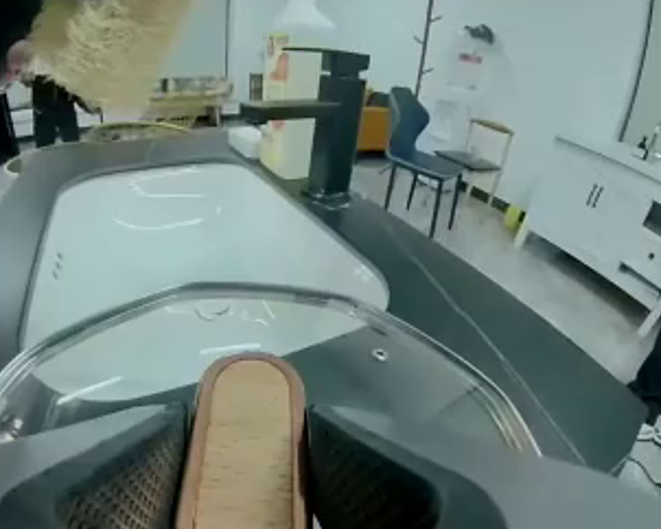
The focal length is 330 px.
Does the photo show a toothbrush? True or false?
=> false
Give a pixel on a knob, and its distance along the optical axis in cm.
=> 246,468, 8.0 cm
Order the surface at 206,390 and the surface at 454,1 by distance to the camera: which is closest?
=> the surface at 206,390
